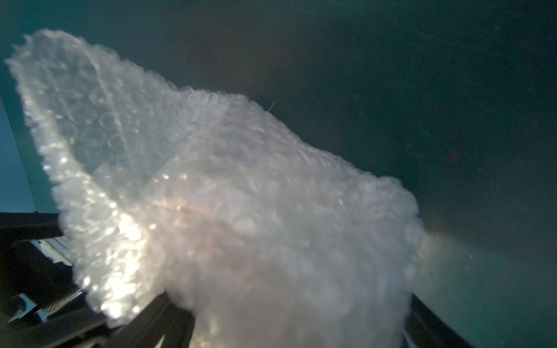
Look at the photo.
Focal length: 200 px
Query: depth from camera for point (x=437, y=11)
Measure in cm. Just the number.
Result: 8.7
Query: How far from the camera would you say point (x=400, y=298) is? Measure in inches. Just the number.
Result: 2.8
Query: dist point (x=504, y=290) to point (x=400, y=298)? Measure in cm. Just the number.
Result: 7.9
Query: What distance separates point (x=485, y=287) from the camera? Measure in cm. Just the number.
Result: 10.3
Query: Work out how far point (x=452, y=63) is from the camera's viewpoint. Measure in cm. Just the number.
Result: 8.9
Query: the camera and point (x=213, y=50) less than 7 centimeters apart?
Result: no
